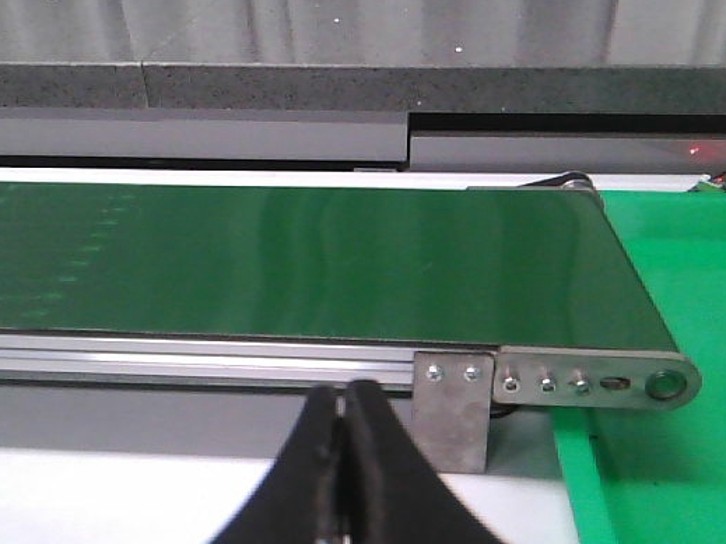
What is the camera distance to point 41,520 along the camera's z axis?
0.30 m

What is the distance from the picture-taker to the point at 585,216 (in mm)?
387

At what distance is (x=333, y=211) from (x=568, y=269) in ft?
0.44

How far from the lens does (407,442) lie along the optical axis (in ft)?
0.31

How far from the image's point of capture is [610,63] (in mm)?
545

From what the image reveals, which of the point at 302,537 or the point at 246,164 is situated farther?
the point at 246,164

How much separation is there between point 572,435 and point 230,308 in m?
0.16

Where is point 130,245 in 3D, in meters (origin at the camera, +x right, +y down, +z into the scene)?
(-0.125, -0.014, 0.368)

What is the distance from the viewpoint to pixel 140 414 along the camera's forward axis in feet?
1.17

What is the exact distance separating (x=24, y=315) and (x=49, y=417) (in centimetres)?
6.8

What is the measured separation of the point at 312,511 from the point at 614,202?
450mm

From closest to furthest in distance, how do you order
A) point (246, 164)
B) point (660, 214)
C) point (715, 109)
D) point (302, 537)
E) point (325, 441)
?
point (302, 537) < point (325, 441) < point (660, 214) < point (715, 109) < point (246, 164)

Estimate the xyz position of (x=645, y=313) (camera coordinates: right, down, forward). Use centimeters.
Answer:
(12.4, 1.8, 30.7)

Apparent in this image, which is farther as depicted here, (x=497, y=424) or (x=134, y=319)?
(x=497, y=424)

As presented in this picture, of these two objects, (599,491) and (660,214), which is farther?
(660,214)

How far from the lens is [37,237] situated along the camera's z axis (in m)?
0.38

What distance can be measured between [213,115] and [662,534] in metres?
0.47

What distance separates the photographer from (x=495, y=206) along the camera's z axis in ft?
1.30

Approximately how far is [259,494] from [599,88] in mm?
533

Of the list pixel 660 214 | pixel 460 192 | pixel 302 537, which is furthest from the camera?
pixel 660 214

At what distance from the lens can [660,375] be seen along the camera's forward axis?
0.28 metres

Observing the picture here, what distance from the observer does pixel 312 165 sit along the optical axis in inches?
24.13

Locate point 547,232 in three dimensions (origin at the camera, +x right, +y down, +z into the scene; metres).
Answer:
(0.099, -0.021, 0.370)
